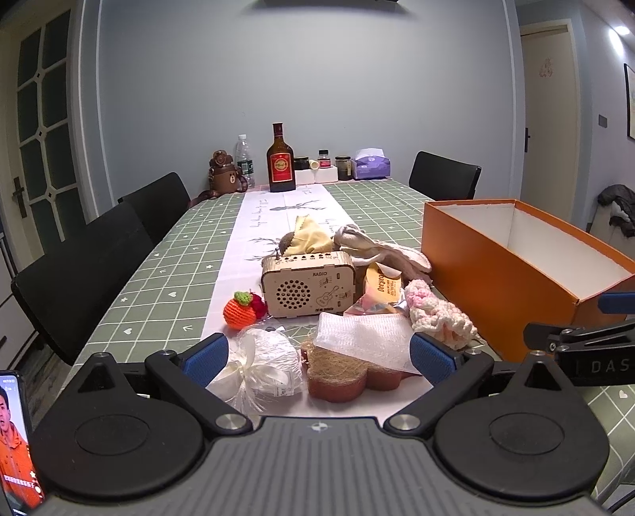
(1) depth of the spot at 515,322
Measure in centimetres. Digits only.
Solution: 26.0
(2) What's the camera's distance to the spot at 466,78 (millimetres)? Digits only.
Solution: 1101
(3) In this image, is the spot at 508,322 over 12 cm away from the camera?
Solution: Yes
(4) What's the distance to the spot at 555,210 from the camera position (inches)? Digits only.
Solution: 76.6
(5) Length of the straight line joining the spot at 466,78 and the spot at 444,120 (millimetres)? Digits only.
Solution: 279
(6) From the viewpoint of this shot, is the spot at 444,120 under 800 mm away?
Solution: No
